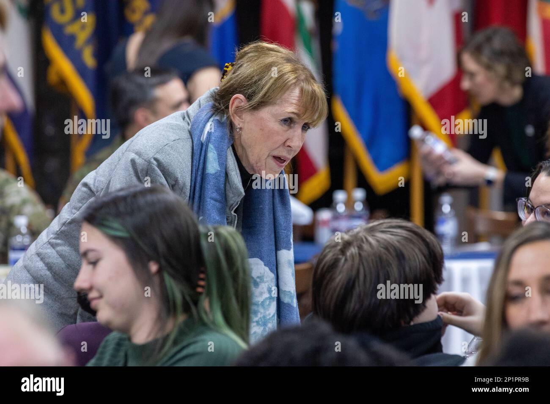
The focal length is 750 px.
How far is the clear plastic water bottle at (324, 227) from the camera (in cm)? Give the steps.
Opposite edges: (323, 208), (323, 246)
Actual size ≈ 23.9 cm
Size in pixels = 246 - 208 = 38 px
Distance = focal length * actual size / size in pixels = 750 * 23.9 / 38 = 471.7 cm
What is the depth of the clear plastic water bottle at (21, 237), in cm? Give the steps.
Opposite edges: (22, 215), (13, 265)
Actual size ≈ 24.9 cm
Size in pixels = sqrt((22 - 13)^2 + (265 - 215)^2) = 51 px
Distance = focal length * actual size / size in pixels = 750 * 24.9 / 51 = 366.2 cm
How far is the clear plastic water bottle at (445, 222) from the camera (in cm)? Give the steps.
Opposite edges: (446, 192), (446, 252)
Actual size ≈ 36.9 cm
Size in pixels = 252 - 192 = 60 px
Distance = focal length * actual size / size in pixels = 750 * 36.9 / 60 = 461.2 cm
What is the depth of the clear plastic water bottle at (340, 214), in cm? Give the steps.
Opposite edges: (339, 189), (339, 231)
Actual size ≈ 28.8 cm
Size in pixels = 231 - 189 = 42 px
Distance = focal length * actual size / size in pixels = 750 * 28.8 / 42 = 514.3 cm
